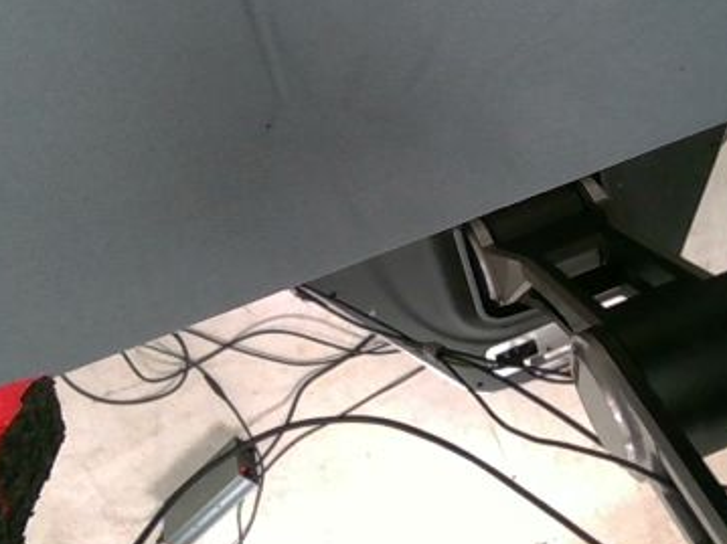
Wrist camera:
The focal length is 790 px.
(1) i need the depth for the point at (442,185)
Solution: 30.1 cm or so.
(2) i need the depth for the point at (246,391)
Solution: 152.2 cm or so.
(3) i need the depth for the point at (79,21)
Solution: 24.4 cm or so.
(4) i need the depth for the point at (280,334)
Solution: 146.9 cm or so.
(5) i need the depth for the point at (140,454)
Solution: 155.6 cm or so.
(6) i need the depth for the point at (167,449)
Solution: 156.2 cm or so.
